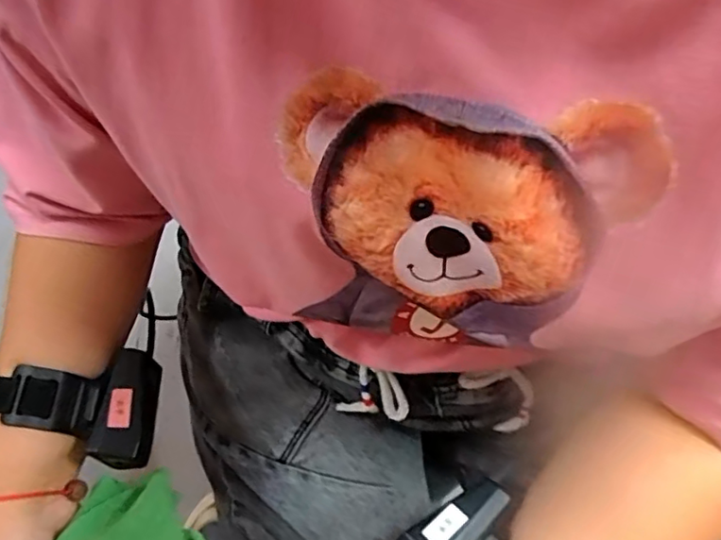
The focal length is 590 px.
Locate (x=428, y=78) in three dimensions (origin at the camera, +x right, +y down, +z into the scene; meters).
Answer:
(0.021, -0.062, 0.195)

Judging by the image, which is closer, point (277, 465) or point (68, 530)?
point (68, 530)

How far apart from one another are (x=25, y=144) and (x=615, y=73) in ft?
0.98

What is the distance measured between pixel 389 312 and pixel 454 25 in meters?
0.15

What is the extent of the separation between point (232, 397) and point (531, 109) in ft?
0.95

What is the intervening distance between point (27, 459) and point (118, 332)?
94 mm

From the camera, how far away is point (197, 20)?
0.634 feet

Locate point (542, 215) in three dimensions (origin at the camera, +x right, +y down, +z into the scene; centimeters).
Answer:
(6.1, -1.8, 21.3)

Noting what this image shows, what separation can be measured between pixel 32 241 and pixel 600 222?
319mm

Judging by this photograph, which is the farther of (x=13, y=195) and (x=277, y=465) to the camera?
(x=277, y=465)

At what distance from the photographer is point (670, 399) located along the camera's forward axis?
0.31 meters

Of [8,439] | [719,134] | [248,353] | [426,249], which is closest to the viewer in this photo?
[719,134]

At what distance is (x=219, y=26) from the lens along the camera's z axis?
191 millimetres

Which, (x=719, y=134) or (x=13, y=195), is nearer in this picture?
(x=719, y=134)

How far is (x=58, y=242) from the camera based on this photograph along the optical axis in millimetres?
348

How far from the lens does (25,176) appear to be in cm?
32.2

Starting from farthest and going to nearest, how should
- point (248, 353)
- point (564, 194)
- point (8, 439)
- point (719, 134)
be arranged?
point (248, 353) → point (8, 439) → point (564, 194) → point (719, 134)

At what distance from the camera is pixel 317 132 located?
8.28 inches

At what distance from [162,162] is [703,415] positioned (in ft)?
0.92

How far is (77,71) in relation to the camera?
0.22 m

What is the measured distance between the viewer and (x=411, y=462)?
1.457 ft

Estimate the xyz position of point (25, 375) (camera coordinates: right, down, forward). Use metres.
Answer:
(-0.202, 0.064, 0.328)

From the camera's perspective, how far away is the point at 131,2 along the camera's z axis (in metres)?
0.20
